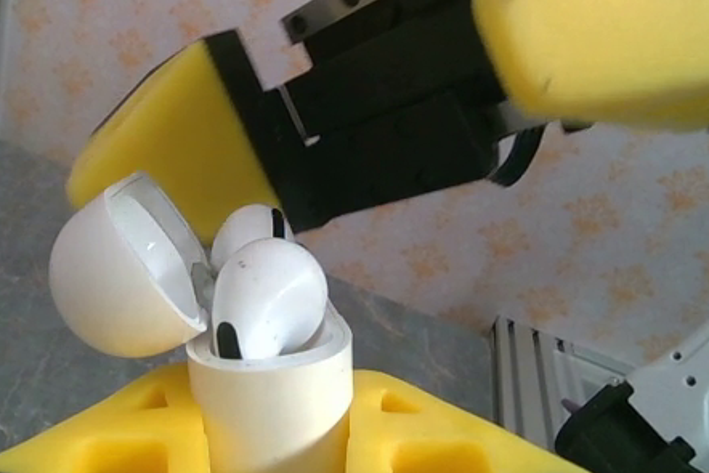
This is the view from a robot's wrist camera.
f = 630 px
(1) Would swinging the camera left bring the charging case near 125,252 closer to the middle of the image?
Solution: yes
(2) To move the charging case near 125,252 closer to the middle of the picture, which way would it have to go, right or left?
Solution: right
